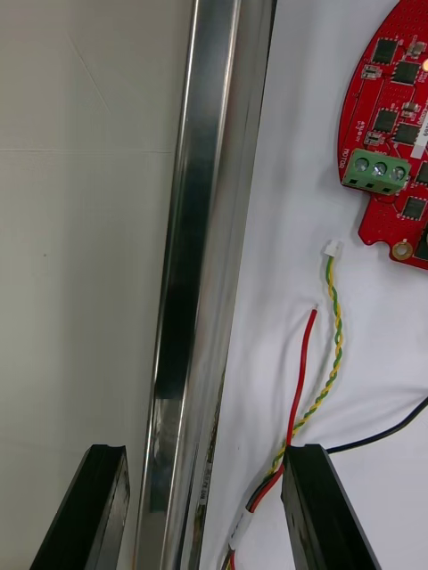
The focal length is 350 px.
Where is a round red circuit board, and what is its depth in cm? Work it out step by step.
Position in the image: (392, 108)
Opposite edges: (382, 22), (382, 242)
Apparent size = 242 - 22 = 220 px
Actual size: about 6.3 cm
Distance from the camera = focal length * actual size / apparent size = 350 * 6.3 / 220 = 10.0 cm
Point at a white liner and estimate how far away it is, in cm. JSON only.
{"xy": [285, 223], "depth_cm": 11.9}
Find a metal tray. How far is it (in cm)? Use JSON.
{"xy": [191, 268], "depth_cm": 9.6}
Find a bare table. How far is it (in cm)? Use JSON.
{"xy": [80, 268], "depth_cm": 13.4}
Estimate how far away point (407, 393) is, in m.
0.132
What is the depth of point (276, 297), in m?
0.127
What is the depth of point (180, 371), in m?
0.106
